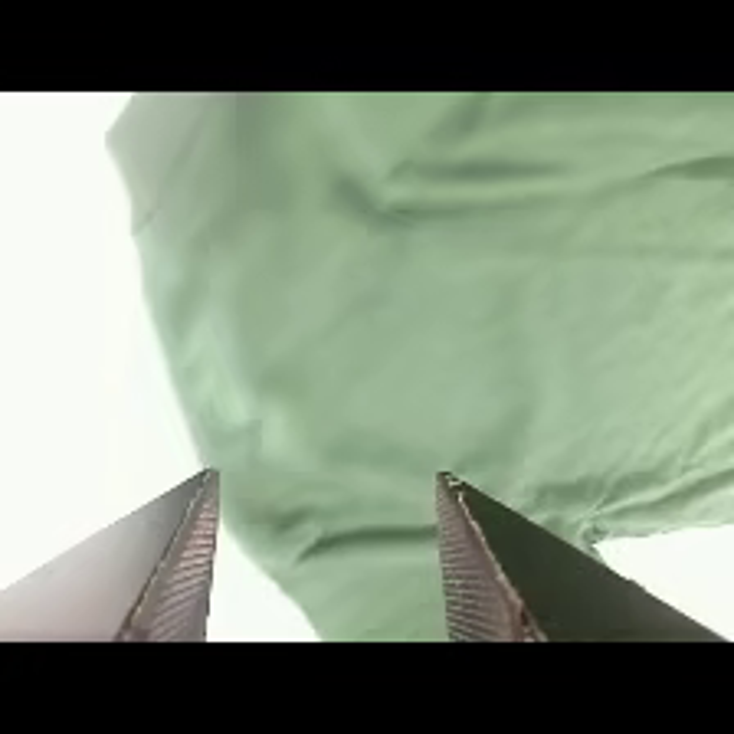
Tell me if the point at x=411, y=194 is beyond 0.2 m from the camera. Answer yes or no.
Yes
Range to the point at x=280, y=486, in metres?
0.327
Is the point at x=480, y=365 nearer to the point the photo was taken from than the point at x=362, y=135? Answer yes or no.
No
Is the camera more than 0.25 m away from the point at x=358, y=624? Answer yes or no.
Yes
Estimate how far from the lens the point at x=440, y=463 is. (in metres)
0.362
